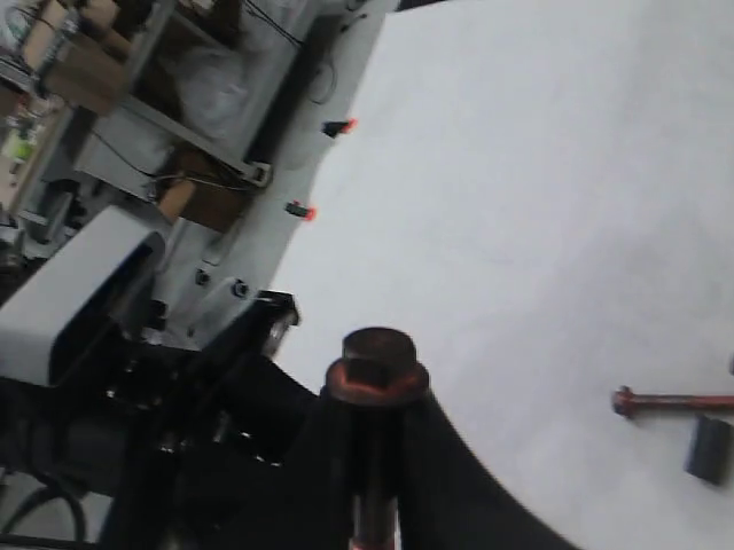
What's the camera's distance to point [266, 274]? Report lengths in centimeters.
208 cm or so.
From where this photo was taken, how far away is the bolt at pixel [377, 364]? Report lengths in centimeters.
Close to 10 cm.
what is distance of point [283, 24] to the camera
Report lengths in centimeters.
217 cm from the camera.
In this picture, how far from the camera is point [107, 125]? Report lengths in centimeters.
Estimated at 227 cm.
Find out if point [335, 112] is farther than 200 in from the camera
no
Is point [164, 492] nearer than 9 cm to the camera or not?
no
